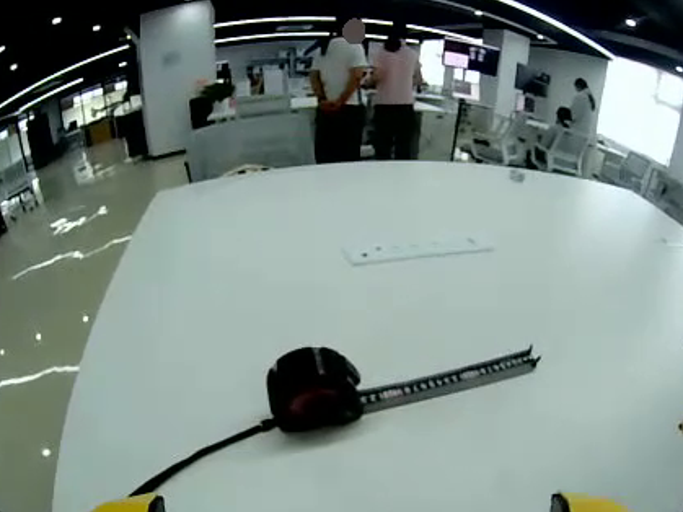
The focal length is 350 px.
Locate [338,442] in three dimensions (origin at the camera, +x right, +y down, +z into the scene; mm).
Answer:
(-6, 180, 300)

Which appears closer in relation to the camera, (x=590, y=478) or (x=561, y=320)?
(x=590, y=478)

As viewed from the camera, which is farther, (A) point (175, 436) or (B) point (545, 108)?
(B) point (545, 108)

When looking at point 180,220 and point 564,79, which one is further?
point 564,79

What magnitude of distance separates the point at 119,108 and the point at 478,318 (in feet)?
21.20

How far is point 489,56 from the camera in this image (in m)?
3.35

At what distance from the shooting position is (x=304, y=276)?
0.54m

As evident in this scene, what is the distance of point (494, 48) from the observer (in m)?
3.31

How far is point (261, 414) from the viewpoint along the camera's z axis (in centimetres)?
32.7

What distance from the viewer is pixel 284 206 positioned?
0.79 m

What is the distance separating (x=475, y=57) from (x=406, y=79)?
1.32 meters

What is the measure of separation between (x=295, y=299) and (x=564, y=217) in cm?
81.6

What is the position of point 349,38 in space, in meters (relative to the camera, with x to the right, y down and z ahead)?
(0.019, -1.787, 2.399)

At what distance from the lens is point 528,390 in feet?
1.14

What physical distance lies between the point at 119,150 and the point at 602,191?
6481 millimetres

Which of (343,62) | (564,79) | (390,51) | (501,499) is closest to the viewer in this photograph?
(501,499)

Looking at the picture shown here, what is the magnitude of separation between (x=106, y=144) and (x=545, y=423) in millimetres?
6800

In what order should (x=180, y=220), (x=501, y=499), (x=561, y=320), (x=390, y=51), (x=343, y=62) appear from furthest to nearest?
1. (x=390, y=51)
2. (x=343, y=62)
3. (x=180, y=220)
4. (x=561, y=320)
5. (x=501, y=499)

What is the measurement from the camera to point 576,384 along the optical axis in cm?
35.0

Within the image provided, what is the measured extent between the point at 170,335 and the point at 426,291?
0.38 m

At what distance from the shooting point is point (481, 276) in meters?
0.56

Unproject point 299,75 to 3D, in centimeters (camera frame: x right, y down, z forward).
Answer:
(-78.4, -320.3, 546.2)

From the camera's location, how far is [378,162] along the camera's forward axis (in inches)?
44.12
